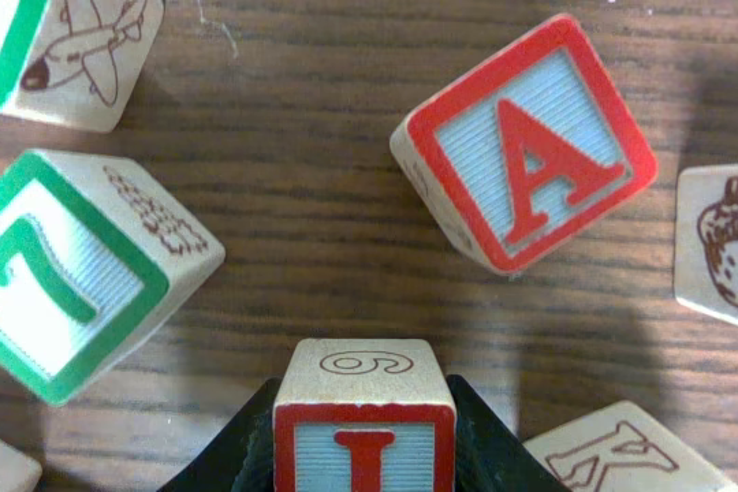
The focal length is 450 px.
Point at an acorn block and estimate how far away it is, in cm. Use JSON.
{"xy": [735, 246], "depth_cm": 8.1}
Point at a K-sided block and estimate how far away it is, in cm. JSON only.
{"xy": [626, 451], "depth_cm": 8.9}
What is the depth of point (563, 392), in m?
0.103
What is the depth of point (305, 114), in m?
0.094
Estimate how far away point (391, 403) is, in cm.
7.1
